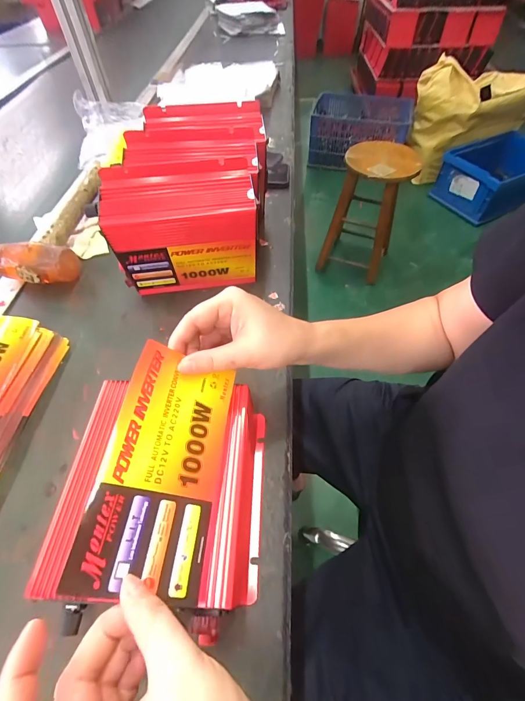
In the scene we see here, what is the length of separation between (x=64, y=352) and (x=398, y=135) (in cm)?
209.9

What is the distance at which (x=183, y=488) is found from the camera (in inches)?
9.09

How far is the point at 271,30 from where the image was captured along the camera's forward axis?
122.8cm

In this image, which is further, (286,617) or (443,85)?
(443,85)

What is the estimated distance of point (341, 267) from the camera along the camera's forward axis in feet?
5.034

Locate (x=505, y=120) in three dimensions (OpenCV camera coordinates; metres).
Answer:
(1.180, -1.115, 1.589)

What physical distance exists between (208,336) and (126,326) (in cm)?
17.9

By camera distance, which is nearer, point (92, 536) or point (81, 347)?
point (92, 536)

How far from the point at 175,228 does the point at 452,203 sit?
5.642 ft

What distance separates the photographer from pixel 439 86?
1539 mm

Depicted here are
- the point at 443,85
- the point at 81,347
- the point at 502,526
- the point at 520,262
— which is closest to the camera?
the point at 502,526

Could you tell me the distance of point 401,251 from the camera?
5.229ft

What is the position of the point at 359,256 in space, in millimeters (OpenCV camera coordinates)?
(517, -498, 1739)

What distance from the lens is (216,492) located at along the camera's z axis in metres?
0.242

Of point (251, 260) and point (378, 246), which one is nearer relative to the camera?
point (251, 260)

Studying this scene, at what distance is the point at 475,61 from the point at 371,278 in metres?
1.475

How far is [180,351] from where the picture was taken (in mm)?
273

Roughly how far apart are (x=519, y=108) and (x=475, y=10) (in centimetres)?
59.1

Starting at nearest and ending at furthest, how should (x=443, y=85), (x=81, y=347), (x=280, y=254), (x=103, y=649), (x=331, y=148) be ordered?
(x=103, y=649), (x=81, y=347), (x=280, y=254), (x=443, y=85), (x=331, y=148)

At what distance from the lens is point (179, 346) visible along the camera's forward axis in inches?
10.67

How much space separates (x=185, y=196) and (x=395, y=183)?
106.1cm

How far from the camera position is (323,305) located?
55.54 inches

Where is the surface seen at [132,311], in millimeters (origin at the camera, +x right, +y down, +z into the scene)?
(-178, -54, 449)
